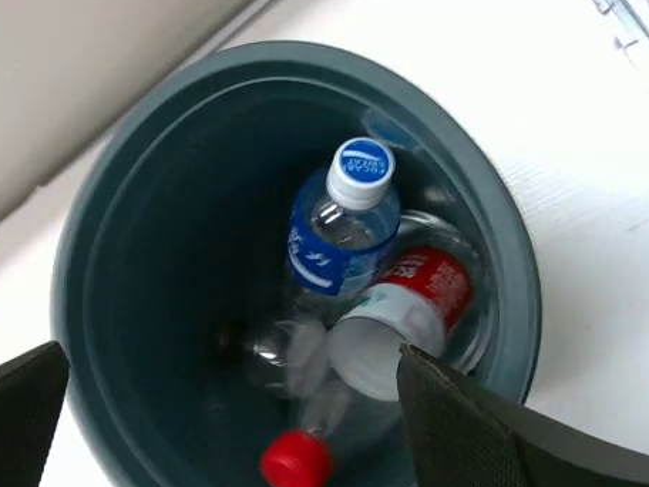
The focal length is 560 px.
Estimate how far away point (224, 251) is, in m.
0.372
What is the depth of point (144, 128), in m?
0.280
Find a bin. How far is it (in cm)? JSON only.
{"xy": [172, 244], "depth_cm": 33.8}
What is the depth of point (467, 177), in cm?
20.6
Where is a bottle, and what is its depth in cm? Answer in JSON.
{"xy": [346, 210], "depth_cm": 29.9}
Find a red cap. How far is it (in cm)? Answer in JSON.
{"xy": [296, 464], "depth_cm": 27.4}
